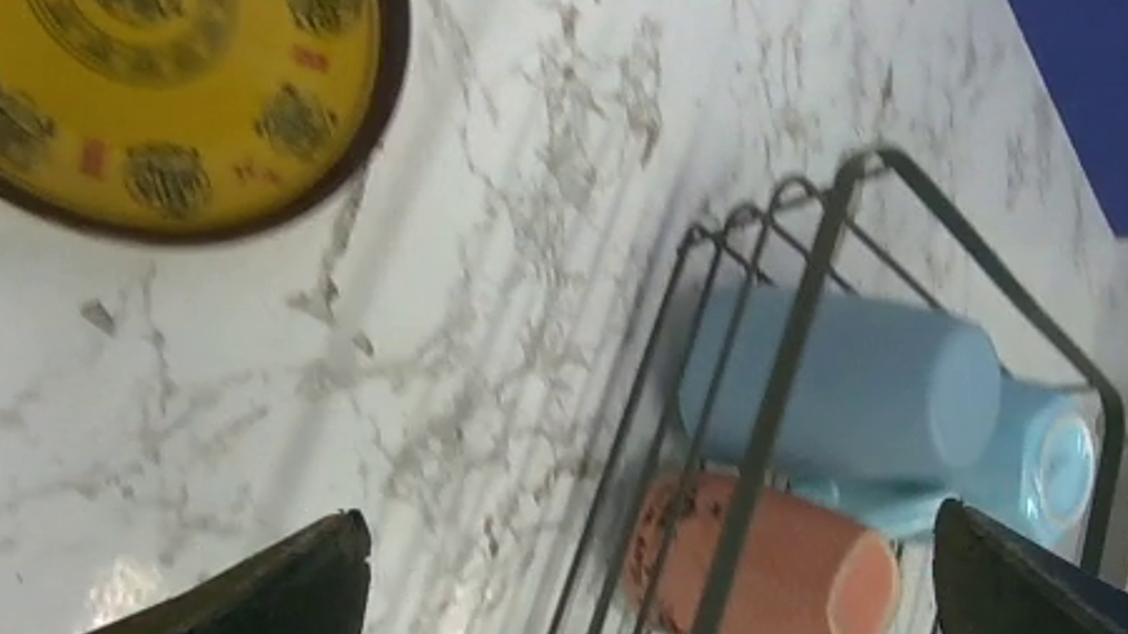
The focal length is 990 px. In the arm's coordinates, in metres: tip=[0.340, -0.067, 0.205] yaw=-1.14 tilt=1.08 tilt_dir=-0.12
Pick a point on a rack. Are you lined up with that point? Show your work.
Rack: pixel (755, 484)
Spot straight below the gripper: (194, 465)
Offset right in the image ≈ 0.121 m
Offset up in the image ≈ -0.006 m
Image right, in the arm's axes = (cos(yaw), sin(yaw)) = (cos(-1.14), sin(-1.14)) = (0.418, -0.909)
Image up, in the arm's axes = (-sin(yaw), cos(yaw)) = (0.909, 0.418)
Move = offset right × image right + offset up × image up = 0.121 × (0.418, -0.909) + (-0.006) × (0.909, 0.418) = (0.045, -0.112) m
Goal = tip + move = (0.340, -0.067) + (0.045, -0.112) = (0.385, -0.179) m
Length of the move = √(0.045² + (-0.112)²) = 0.121 m
Lined up (within 0.02 m)? 0.121 ≥ 0.02, so no
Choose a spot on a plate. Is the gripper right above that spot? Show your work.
Plate: pixel (121, 8)
Spot straight below the gripper: (194, 465)
Offset right in the image ≈ -0.020 m
Offset up in the image ≈ 0.126 m
Image right, in the arm's axes = (cos(yaw), sin(yaw)) = (cos(-1.14), sin(-1.14)) = (0.418, -0.909)
Image up, in the arm's axes = (-sin(yaw), cos(yaw)) = (0.909, 0.418)
Move = offset right × image right + offset up × image up = -0.020 × (0.418, -0.909) + 0.126 × (0.909, 0.418) = (0.106, 0.071) m
Goal = tip + move = (0.340, -0.067) + (0.106, 0.071) = (0.446, 0.004) m
Length of the move = √(0.106² + 0.071²) = 0.128 m
Lined up (within 0.02 m)? 0.128 ≥ 0.02, so no
